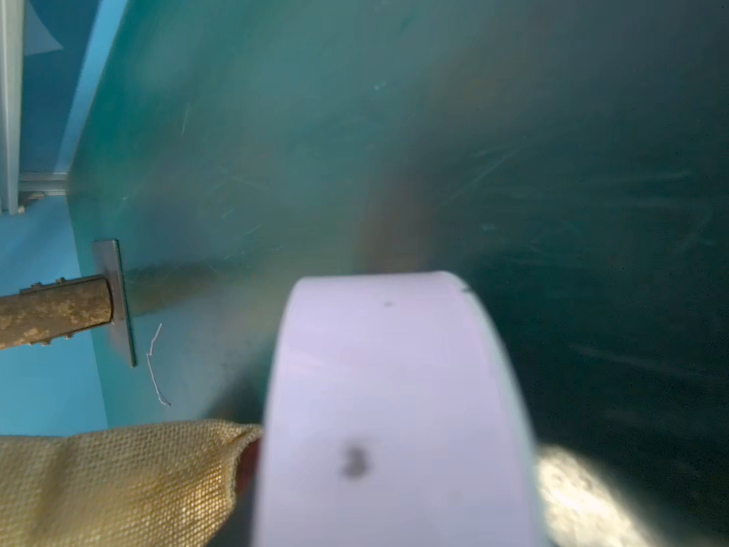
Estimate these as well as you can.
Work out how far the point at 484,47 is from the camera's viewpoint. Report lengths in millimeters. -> Around 88 mm.
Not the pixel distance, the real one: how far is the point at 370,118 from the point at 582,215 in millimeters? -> About 74 mm apart.
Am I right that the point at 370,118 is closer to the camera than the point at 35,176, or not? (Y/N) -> Y
